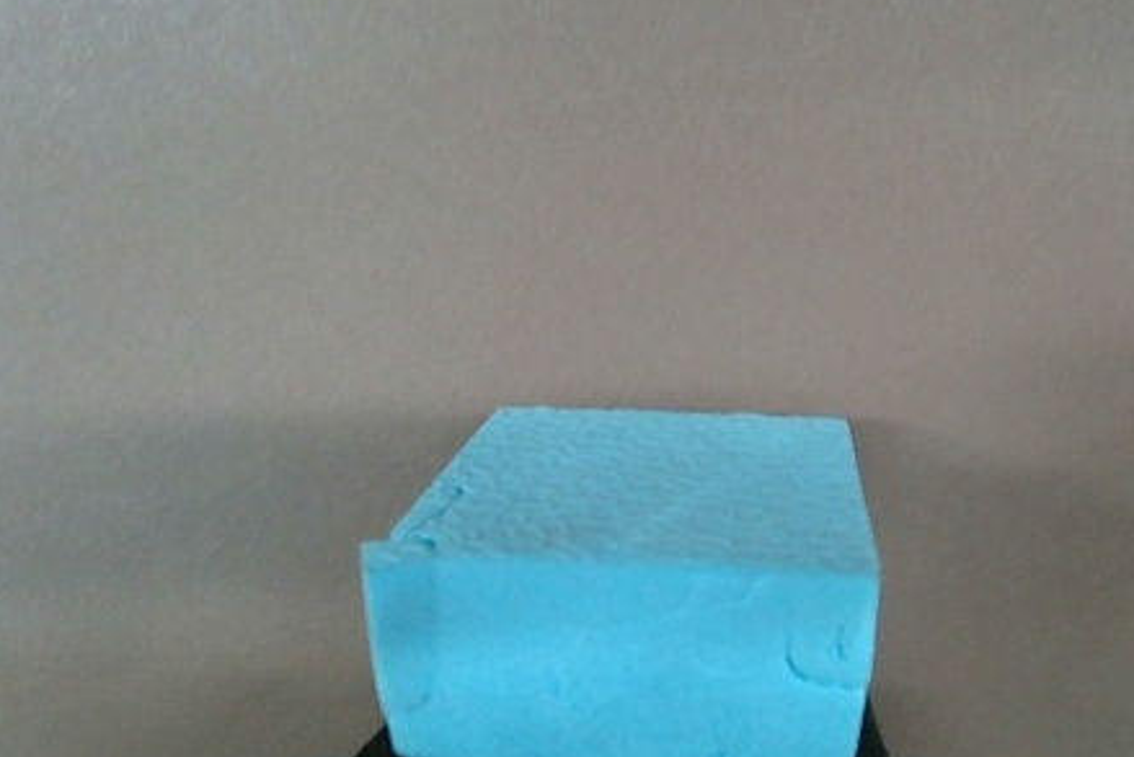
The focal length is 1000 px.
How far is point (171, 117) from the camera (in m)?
0.173
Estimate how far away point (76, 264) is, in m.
0.181
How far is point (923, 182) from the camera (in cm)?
16.4
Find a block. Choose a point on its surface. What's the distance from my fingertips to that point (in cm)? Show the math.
Where the fingertips would meet: at (645, 741), depth ≈ 16.4 cm
Block: at (623, 608), depth ≈ 10.9 cm
Forward = object depth - fingertip depth = 10.9 - 16.4 = -5.5 cm
Right of the fingertips ≈ 0.1 cm
Down from the fingertips ≈ -3.6 cm
Distance = sqrt(forward^2 + right^2 + down^2) = sqrt((-5.5)^2 + 0.1^2 + (-3.6)^2) = 6.6 cm
